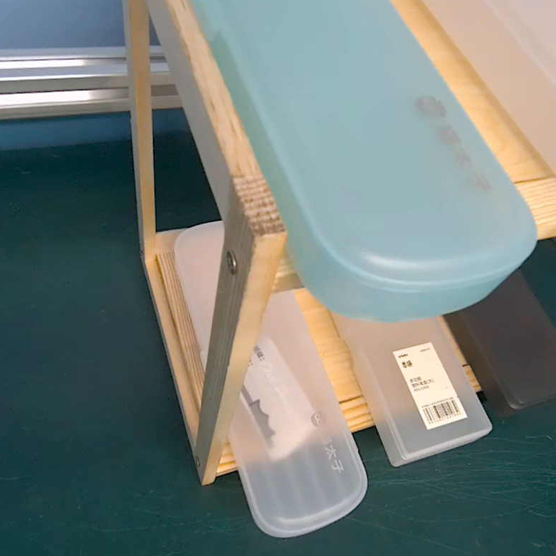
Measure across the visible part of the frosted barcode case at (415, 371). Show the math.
Actual size: about 7.1 cm
Opposite edges: (363, 393), (456, 355)
Size in the image = sqrt((456 - 363)^2 + (393 - 355)^2) = 100 px
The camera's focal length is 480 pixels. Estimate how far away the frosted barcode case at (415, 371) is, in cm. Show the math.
Depth = focal length * actual size / size in the image = 480 * 7.1 / 100 = 34.1 cm
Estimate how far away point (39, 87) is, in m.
0.322
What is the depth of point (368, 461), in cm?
33.5
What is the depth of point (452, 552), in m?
0.318
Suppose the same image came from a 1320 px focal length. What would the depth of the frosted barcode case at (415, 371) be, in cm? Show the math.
Depth = focal length * actual size / size in the image = 1320 * 7.1 / 100 = 93.7 cm
